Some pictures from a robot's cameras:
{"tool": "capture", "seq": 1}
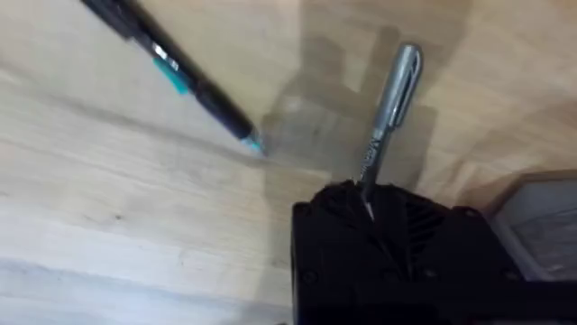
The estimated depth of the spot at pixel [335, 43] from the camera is 17cm.
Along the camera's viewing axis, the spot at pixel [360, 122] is 20cm out.
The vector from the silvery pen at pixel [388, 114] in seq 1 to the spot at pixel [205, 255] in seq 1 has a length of 17cm.
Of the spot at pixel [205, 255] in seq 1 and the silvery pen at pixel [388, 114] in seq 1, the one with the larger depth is the spot at pixel [205, 255] in seq 1.
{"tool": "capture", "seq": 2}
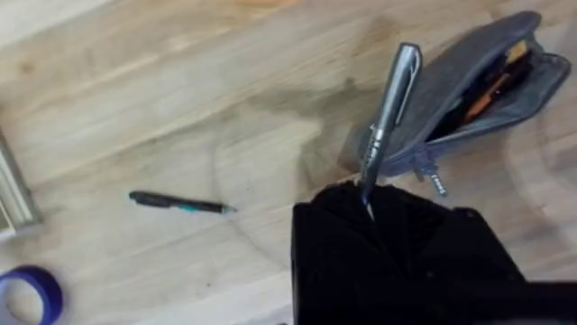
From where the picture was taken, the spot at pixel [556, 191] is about 41cm away.
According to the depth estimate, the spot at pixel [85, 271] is 47cm from the camera.
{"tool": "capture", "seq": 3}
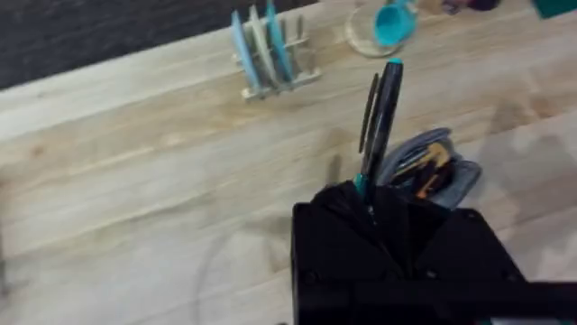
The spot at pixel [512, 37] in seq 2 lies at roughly 33cm from the camera.
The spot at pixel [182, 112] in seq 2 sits 44cm from the camera.
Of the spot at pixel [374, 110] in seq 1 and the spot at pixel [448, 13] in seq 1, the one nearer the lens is the spot at pixel [448, 13] in seq 1.
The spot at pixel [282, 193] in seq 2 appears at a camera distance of 44cm.
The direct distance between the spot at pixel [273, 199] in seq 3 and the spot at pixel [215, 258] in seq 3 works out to 12cm.
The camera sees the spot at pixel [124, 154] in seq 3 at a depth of 51cm.
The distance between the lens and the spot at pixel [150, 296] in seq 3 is 46cm.
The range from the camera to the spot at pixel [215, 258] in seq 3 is 47cm.
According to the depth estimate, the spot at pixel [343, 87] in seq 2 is 42cm from the camera.
